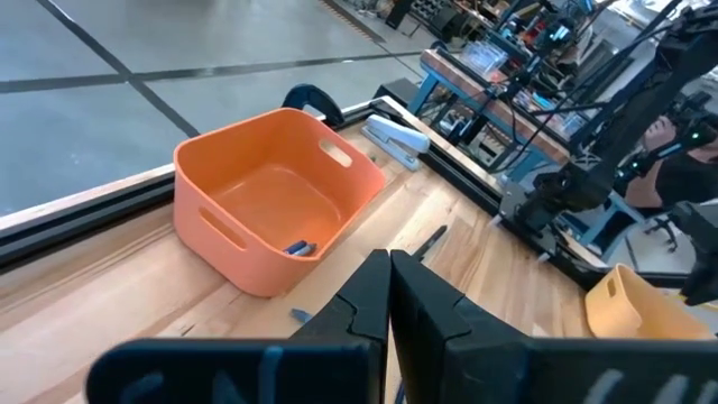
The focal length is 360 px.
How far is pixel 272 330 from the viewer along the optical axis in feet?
1.00

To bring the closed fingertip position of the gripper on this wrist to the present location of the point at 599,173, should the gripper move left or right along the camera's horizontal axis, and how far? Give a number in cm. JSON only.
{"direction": "right", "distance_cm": 37.1}

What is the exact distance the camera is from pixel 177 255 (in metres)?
0.31

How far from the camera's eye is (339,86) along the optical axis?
10.416 feet

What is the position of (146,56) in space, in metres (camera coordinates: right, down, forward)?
(-1.243, -0.858, 2.080)

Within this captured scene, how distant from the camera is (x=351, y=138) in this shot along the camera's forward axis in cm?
62.1

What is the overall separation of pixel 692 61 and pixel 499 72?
56.04 inches

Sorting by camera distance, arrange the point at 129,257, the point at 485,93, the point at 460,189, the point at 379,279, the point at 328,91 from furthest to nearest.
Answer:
the point at 328,91, the point at 485,93, the point at 460,189, the point at 129,257, the point at 379,279

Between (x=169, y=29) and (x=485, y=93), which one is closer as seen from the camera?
(x=485, y=93)

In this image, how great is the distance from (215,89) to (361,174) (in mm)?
2095

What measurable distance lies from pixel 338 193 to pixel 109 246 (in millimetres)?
242

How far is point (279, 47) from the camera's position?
3.15m

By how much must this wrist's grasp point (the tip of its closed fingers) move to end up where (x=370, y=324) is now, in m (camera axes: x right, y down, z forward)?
(-0.008, 0.001, -0.047)

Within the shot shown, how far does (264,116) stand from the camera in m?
0.38

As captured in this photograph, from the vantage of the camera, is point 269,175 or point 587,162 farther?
point 587,162

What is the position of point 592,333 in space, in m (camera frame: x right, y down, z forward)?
(0.357, 0.199, 0.555)

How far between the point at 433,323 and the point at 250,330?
26.5 cm

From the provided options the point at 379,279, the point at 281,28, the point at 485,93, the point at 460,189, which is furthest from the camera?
the point at 281,28

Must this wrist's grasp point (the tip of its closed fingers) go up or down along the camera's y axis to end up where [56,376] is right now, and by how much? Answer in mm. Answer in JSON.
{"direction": "down", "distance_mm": 83}

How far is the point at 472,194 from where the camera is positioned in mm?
684

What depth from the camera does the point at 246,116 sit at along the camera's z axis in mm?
2162

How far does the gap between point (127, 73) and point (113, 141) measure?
1.937 ft

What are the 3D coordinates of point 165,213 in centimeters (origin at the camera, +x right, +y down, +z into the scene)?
(-18.0, 0.8, 33.1)

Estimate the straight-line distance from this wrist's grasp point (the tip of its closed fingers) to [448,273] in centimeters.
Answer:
39.5

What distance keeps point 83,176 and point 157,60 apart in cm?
109.3

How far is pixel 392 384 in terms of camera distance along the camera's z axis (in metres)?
0.32

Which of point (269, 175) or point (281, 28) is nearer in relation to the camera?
point (269, 175)
